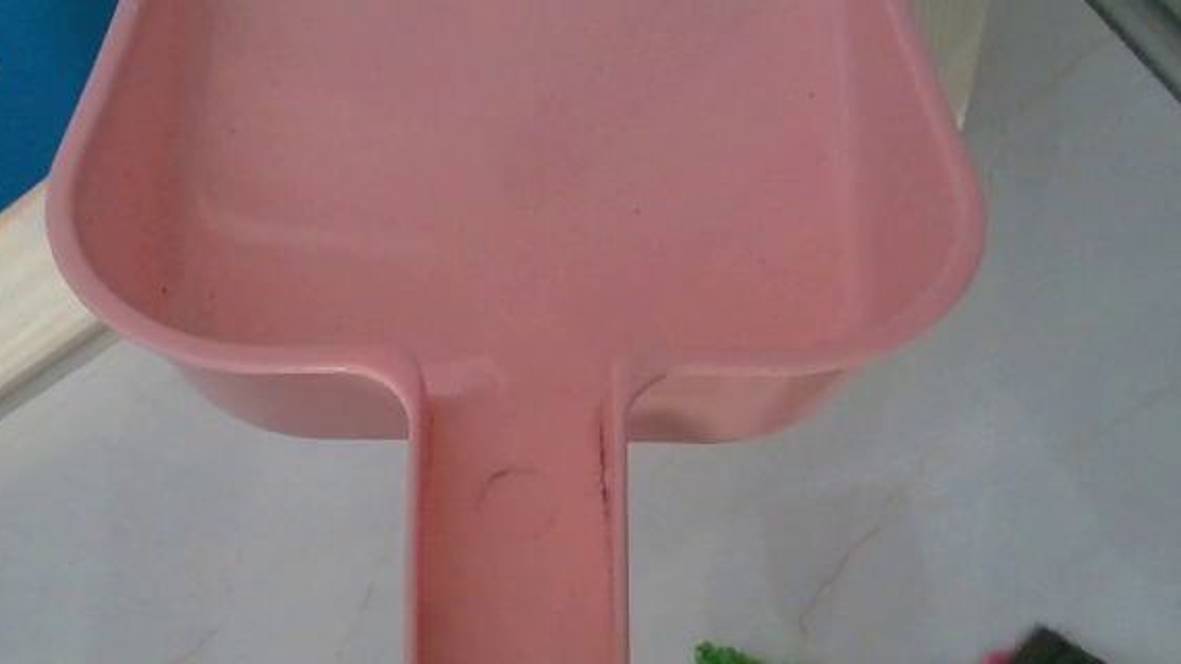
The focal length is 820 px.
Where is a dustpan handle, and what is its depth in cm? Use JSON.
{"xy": [519, 598], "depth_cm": 8.8}
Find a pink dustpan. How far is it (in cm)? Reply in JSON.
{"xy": [472, 191], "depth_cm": 14.9}
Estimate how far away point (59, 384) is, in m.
0.722
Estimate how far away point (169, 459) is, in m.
0.635
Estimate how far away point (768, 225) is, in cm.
14.4
